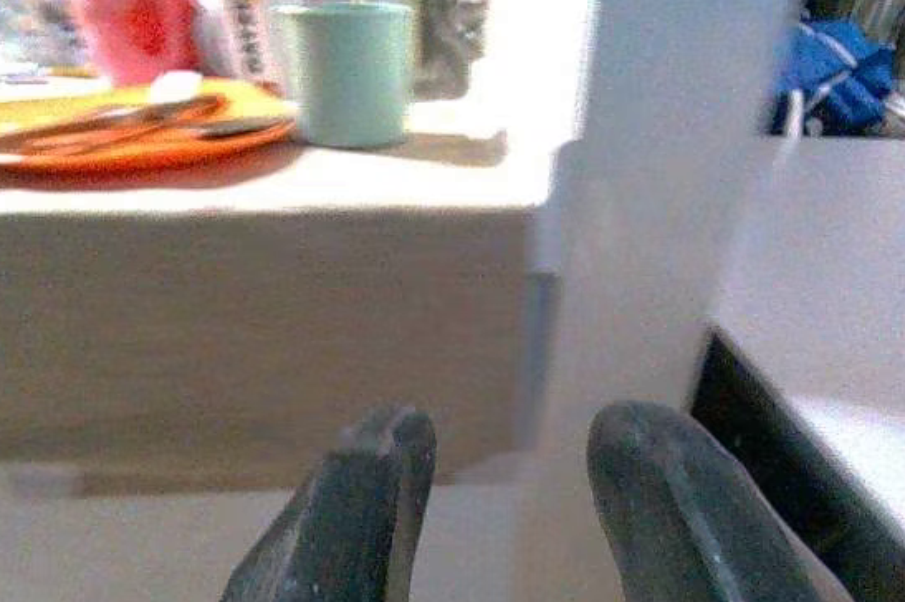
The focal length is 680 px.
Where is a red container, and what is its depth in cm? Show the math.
Pixel: (134, 27)
Edge pixels: (79, 34), (196, 28)
Size in pixels = sqrt((196 - 79)^2 + (34 - 28)^2) = 117 px
Real size: about 10.2 cm
Depth = focal length * real size / size in pixels = 680 * 10.2 / 117 = 59.3 cm
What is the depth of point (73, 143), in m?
0.391
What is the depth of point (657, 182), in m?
0.344
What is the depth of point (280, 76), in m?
0.589
